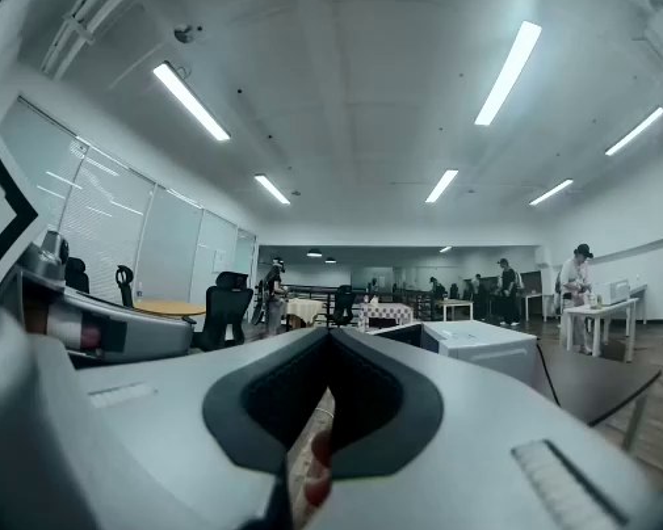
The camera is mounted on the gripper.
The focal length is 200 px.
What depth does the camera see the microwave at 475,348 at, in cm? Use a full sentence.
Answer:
From where the picture was taken, the microwave at 475,348 is about 46cm away.
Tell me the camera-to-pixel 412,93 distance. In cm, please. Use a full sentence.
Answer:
The depth of pixel 412,93 is 199cm.
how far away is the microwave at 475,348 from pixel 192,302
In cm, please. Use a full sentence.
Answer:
The Euclidean distance from pixel 192,302 to the microwave at 475,348 measures 383cm.
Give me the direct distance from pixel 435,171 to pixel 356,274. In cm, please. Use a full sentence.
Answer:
The distance separating pixel 435,171 and pixel 356,274 is roughly 352cm.
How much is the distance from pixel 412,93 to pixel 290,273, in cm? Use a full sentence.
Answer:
The Euclidean distance from pixel 412,93 to pixel 290,273 measures 554cm.
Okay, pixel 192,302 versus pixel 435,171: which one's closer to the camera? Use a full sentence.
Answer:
Comparing how far pixel 192,302 and pixel 435,171 are from the camera, the nearer is pixel 192,302.
